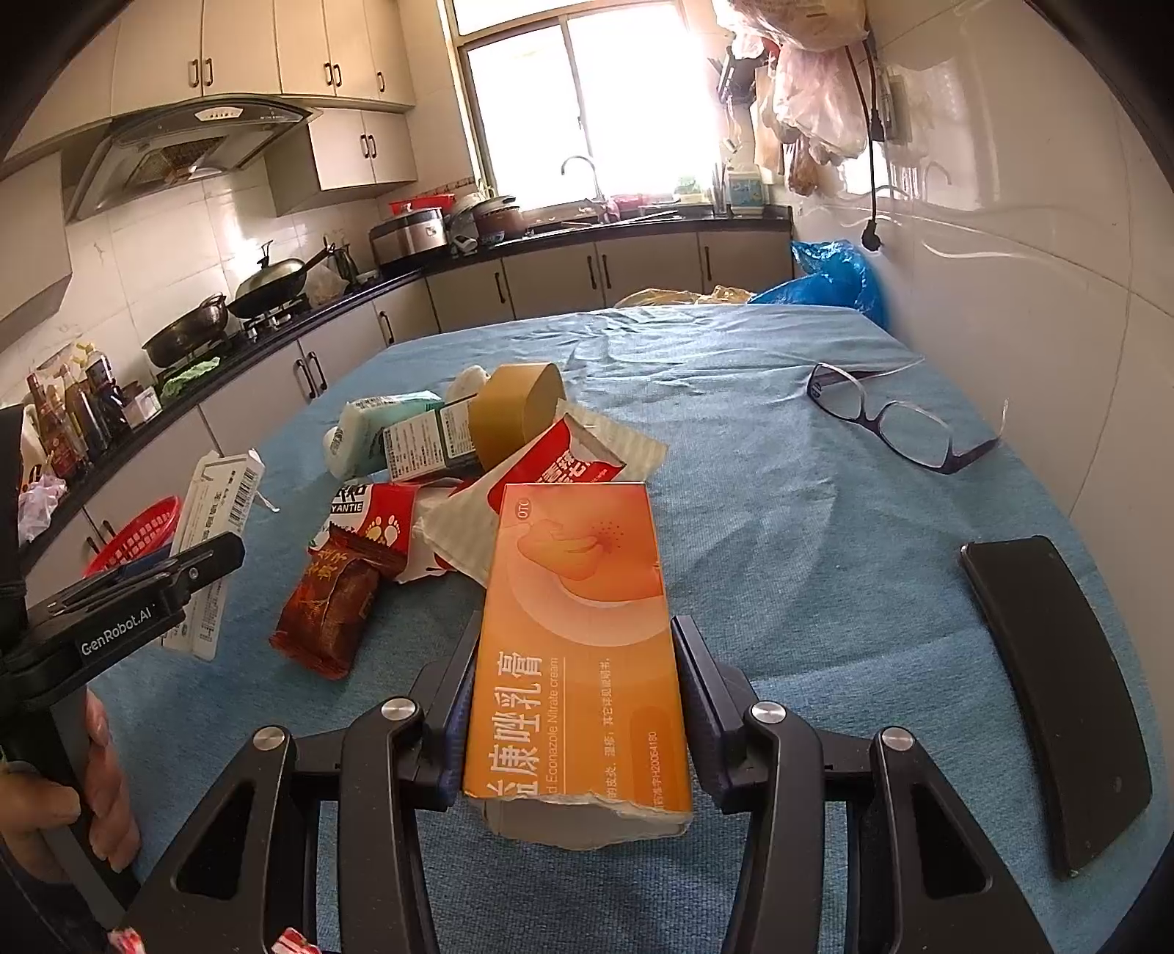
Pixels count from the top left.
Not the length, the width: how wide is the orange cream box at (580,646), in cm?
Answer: My estimate is 4.5 centimeters.
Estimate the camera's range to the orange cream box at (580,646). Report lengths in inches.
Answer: Depth: 3.9 inches.
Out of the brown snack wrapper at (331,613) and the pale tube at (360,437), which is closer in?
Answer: Closer: the brown snack wrapper
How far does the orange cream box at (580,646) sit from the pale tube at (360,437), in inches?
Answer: 8.0 inches or so.
